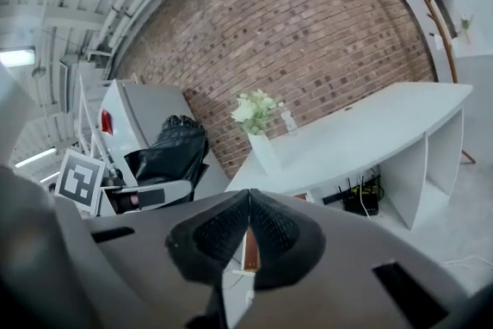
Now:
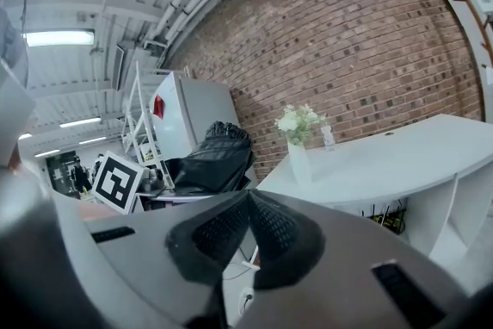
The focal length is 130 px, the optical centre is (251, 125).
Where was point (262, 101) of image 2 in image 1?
[218, 97]
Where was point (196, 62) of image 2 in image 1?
[144, 67]
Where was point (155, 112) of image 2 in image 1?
[104, 128]
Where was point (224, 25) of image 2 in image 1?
[170, 24]
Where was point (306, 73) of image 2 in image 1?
[258, 63]
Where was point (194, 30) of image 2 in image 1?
[139, 33]
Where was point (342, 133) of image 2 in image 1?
[303, 116]
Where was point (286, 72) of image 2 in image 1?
[238, 64]
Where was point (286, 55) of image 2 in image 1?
[236, 47]
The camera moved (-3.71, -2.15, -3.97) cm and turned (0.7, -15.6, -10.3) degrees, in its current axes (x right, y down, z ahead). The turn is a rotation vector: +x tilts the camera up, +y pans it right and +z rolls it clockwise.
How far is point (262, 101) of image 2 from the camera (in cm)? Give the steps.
Same point in image 1: (218, 97)
Lens distortion: small
Corrected for the turn = (218, 97) rotated by (-0.7, 15.6, 10.3) degrees = (259, 97)
Shift in y = 97 - 101 = -4 px, too small to triangulate
Depth ≈ 107.7 cm
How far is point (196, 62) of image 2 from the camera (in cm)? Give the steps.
Same point in image 1: (144, 67)
Lens distortion: too large to triangulate
Depth ≈ 145.2 cm
